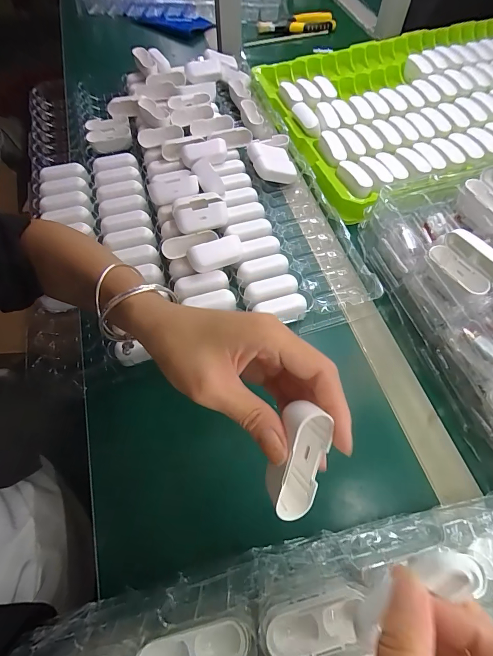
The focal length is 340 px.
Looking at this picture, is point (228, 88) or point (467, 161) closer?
point (467, 161)

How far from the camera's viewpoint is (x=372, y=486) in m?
0.33

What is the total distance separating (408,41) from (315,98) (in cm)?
27.3

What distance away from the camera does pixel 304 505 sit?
0.20 meters

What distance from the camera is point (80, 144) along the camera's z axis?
56.2 centimetres

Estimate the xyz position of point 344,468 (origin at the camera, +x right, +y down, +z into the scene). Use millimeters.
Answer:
(101, 145, 352)

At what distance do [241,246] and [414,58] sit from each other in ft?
1.65

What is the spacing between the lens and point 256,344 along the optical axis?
19.4 centimetres

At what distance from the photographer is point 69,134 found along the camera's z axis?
56.8 cm

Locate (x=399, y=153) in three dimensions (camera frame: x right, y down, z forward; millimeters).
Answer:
(222, -253, 495)

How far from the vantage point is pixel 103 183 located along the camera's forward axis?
0.48m

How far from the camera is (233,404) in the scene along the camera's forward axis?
192 mm

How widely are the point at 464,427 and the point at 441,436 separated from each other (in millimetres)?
28

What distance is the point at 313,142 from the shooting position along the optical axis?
0.52 metres

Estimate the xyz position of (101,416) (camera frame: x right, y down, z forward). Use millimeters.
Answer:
(-161, 99, 380)

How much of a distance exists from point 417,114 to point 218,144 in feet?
1.06

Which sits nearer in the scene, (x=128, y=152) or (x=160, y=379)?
(x=160, y=379)

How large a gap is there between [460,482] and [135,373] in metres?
0.33

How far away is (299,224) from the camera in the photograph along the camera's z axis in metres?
0.47

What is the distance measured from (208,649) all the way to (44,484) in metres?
0.28

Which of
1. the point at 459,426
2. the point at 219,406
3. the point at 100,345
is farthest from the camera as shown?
the point at 100,345

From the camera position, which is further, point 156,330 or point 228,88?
point 228,88

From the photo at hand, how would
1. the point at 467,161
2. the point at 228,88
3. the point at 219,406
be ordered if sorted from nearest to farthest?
the point at 219,406 < the point at 467,161 < the point at 228,88
